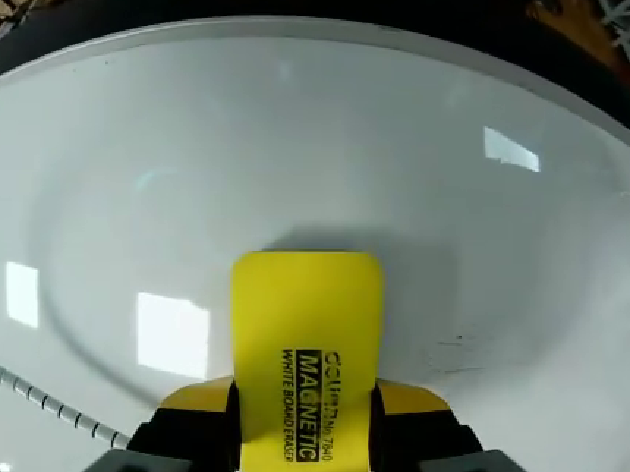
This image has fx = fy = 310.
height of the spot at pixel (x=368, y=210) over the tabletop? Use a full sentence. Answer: Relative to the tabletop, the height of the spot at pixel (x=368, y=210) is 0.0 cm.
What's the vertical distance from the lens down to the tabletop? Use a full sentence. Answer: The camera is 12.4 cm above the tabletop.
